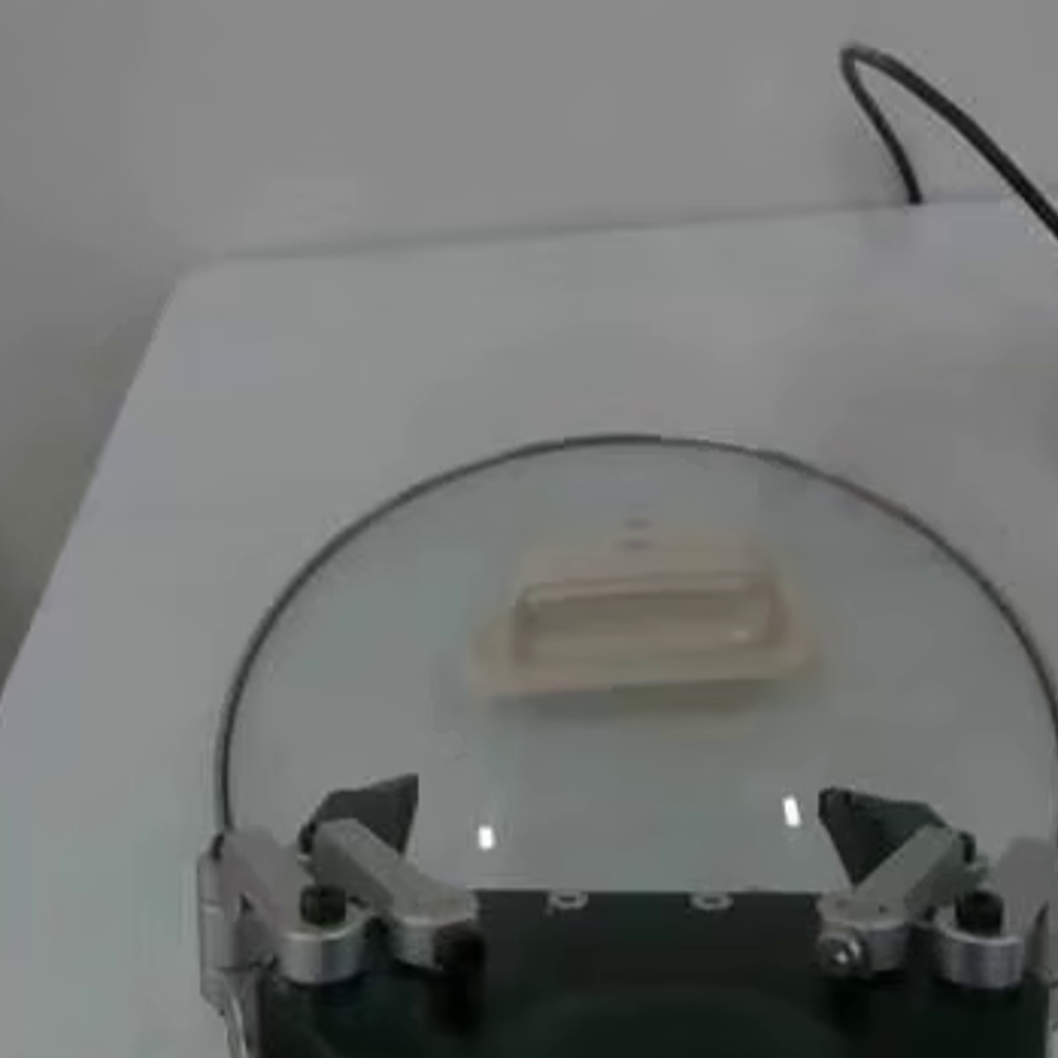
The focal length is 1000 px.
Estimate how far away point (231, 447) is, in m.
0.452
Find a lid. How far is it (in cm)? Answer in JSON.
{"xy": [641, 632], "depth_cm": 31.7}
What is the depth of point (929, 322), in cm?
50.7
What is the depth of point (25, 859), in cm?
31.1
